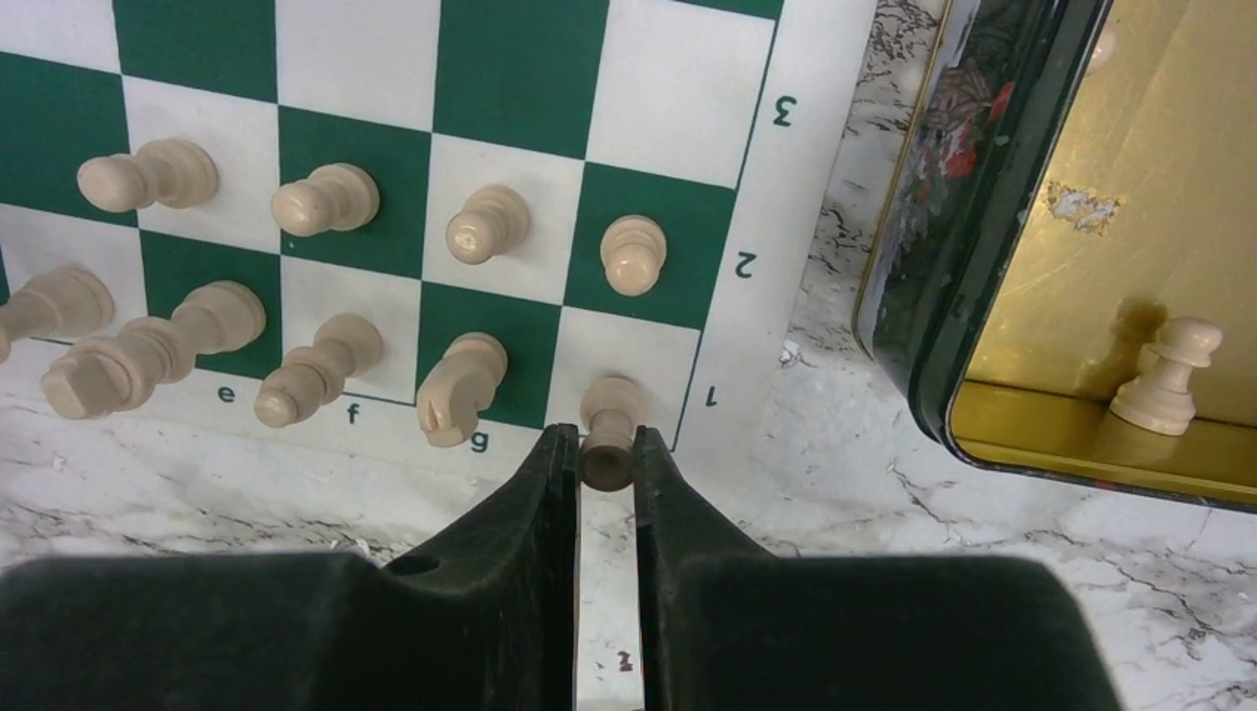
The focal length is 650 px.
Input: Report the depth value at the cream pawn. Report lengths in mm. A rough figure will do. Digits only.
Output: 154
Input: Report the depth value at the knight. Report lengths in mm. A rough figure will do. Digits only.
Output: 143
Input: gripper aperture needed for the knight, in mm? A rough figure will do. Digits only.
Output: 16
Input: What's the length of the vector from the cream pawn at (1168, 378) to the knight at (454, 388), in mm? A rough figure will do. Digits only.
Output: 170
